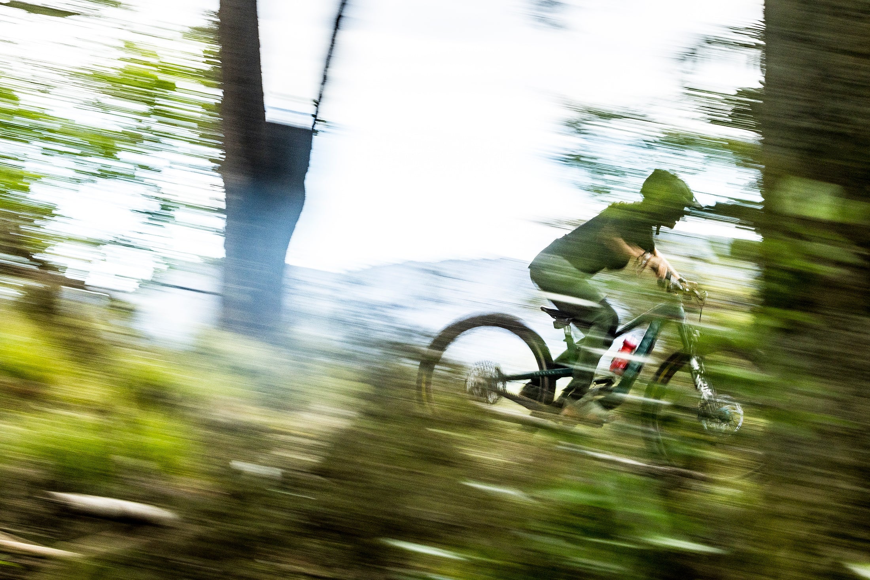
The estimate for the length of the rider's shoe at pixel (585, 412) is 0.8 feet.
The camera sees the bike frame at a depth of 13.1 feet.
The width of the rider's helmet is 0.8 feet.
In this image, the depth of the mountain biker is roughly 13.4 feet.
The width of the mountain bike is 2.3 feet.
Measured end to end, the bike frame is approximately 3.3 feet.
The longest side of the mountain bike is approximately 5.8 feet.
